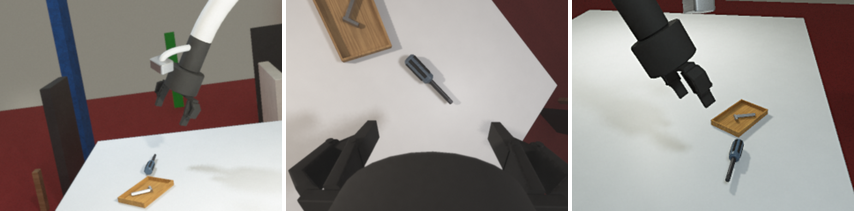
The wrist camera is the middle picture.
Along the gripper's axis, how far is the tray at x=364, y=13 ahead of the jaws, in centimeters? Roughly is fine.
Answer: 15 cm
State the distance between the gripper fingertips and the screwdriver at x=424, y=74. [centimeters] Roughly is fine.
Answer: 13 cm
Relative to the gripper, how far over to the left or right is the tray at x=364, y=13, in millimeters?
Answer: left: 101 mm
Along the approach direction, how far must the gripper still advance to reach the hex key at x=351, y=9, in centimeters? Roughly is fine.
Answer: 14 cm
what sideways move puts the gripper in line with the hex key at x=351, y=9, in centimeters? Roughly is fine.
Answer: left: 11 cm
